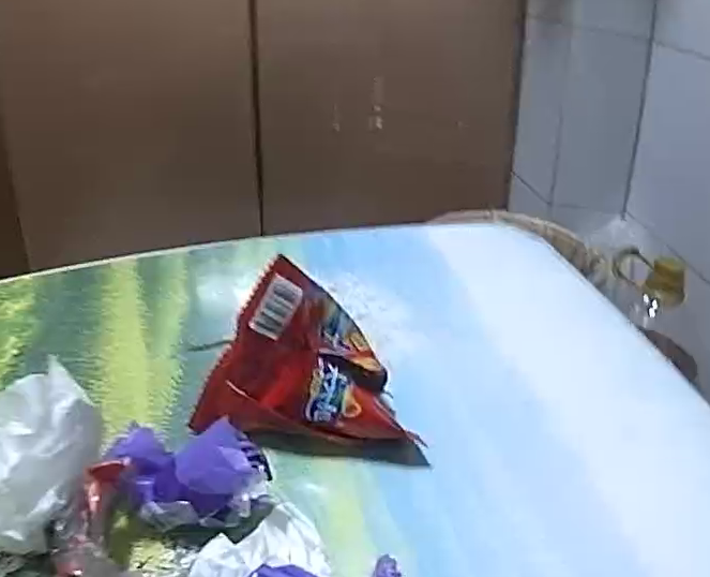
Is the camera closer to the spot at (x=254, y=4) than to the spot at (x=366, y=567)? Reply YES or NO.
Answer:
NO
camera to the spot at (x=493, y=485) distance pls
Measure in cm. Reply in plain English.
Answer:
Looks like 25.7cm.
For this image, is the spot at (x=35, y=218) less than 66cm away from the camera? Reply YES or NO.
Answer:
NO
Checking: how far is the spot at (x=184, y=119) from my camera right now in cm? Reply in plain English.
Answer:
Around 108.4cm.
